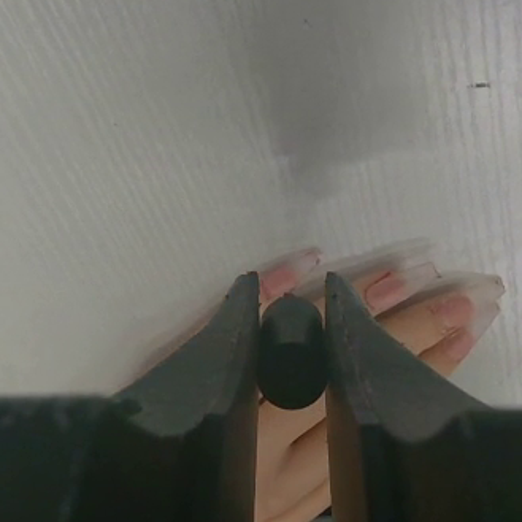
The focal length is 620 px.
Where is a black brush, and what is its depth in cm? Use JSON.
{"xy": [291, 351], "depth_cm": 11.4}
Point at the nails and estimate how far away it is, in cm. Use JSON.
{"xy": [386, 291], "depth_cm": 19.1}
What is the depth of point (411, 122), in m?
0.17
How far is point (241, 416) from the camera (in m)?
0.08
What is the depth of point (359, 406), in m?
0.07
